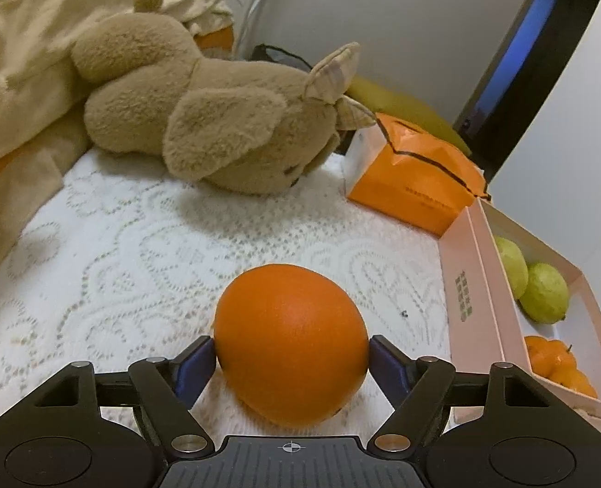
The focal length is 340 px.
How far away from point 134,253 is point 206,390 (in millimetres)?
98

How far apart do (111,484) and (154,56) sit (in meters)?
0.261

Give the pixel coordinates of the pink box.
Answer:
(561, 324)

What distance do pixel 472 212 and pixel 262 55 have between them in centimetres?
143.9

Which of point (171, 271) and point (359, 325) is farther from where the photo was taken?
point (171, 271)

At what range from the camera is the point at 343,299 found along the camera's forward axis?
0.138m

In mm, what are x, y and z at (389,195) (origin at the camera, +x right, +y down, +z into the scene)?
(85, -46, 319)

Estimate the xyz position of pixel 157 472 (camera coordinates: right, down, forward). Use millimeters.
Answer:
(-26, 42, 50)

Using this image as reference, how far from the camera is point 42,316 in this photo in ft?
0.473

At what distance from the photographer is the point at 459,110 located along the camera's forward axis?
1735 mm

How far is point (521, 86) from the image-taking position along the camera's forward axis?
229.4 cm

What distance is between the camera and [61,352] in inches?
5.40

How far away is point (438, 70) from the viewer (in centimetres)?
158.3

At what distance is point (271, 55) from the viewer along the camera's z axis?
1438 mm

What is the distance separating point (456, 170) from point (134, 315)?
30.3 centimetres

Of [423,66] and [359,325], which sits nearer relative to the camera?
[359,325]

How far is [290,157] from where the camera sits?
0.247 metres

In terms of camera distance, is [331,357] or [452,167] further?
[452,167]
